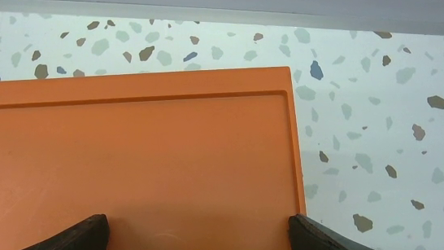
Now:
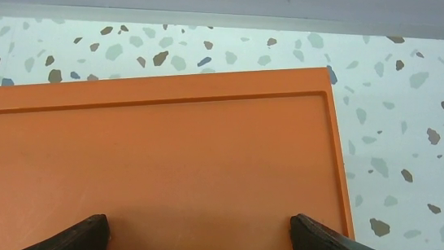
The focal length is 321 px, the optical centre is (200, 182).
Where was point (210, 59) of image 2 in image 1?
[196, 54]
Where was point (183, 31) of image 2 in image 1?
[169, 26]
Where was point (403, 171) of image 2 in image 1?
[387, 167]
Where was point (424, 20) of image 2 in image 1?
[413, 15]
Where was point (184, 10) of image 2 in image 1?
[170, 4]
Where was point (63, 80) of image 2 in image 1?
[49, 75]
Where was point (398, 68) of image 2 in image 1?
[384, 64]
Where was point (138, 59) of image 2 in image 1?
[124, 54]
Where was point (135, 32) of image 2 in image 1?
[121, 27]
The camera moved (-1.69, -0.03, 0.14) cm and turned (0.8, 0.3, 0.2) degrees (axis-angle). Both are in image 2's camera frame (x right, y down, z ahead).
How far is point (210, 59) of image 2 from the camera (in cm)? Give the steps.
In image 1: (196, 54)
Lens distortion: small
With the camera's turn undone = (196, 54) rotated by (-0.8, -0.3, -0.2) degrees = (194, 59)
Disparity in x = 194 - 210 = -16 px
Pixels from centre = 194 - 200 = -6 px
Depth = (focal length * move right - pixels from centre * move ahead) / disparity = (321 * (-1.69) - (-6) * 0.14) / (-16) = (-542.49 - (-0.84)) / (-16) = -541.65 / (-16) = 33.9 cm
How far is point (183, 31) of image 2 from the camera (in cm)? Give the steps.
In image 1: (169, 26)
Lens distortion: small
With the camera's turn undone = (169, 26) rotated by (-0.8, -0.3, -0.2) degrees = (167, 32)
Disparity in x = 167 - 183 = -16 px
Pixels from centre = 167 - 200 = -33 px
Depth = (focal length * move right - pixels from centre * move ahead) / disparity = (321 * (-1.69) - (-33) * 0.14) / (-16) = (-542.49 - (-4.62)) / (-16) = -537.87 / (-16) = 33.6 cm
